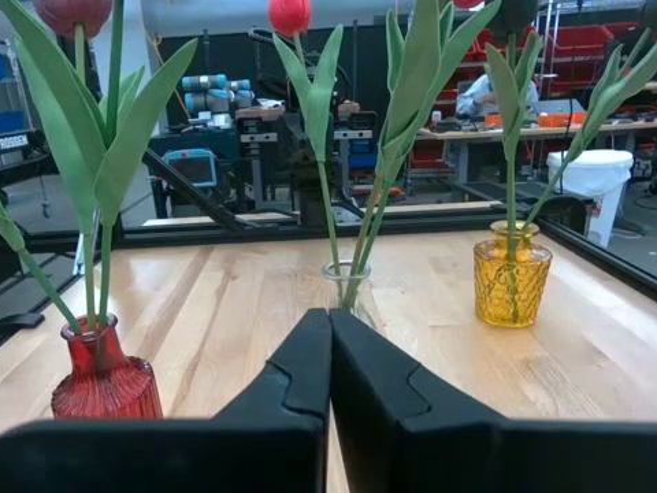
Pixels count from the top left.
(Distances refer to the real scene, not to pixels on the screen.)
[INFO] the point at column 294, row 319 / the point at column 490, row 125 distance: 3.12 m
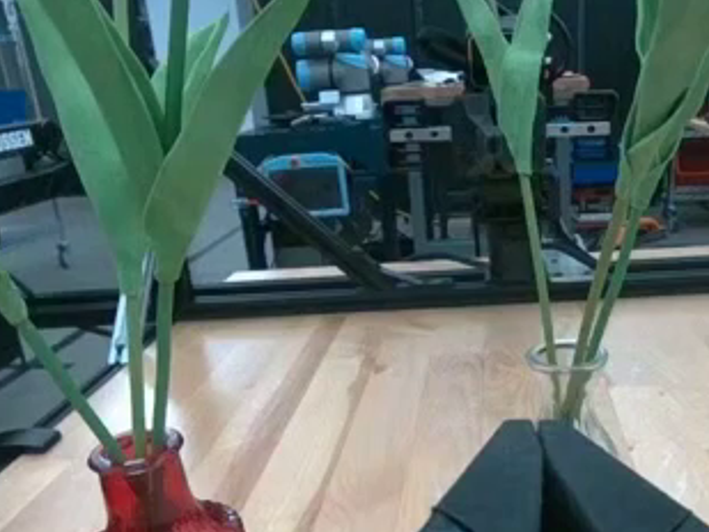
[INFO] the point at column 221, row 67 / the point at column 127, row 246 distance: 0.07 m
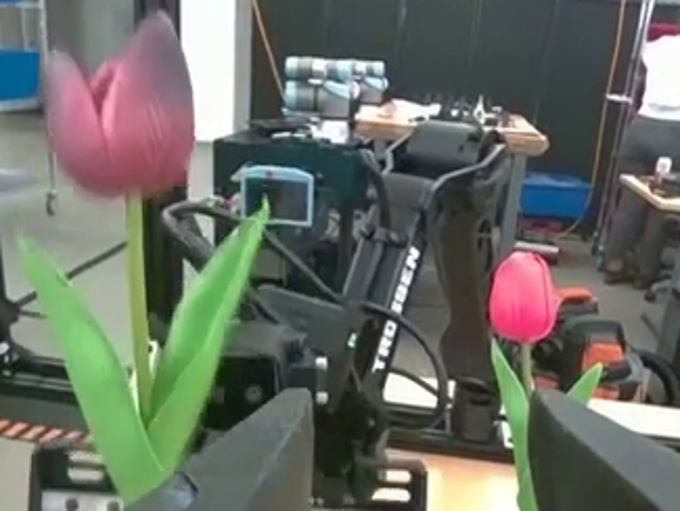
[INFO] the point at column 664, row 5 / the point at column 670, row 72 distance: 1.04 m
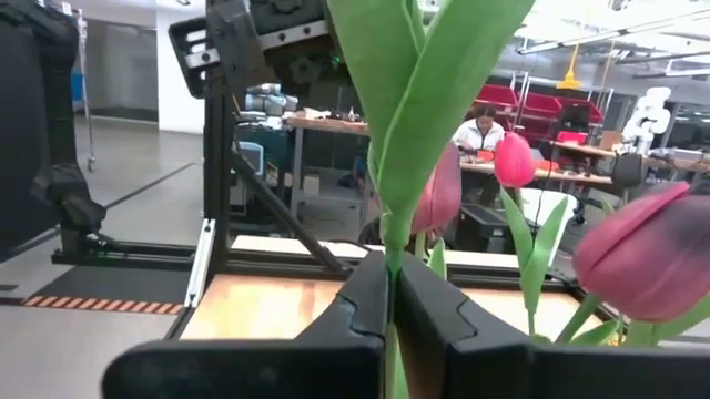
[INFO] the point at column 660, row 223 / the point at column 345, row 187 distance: 3.09 m
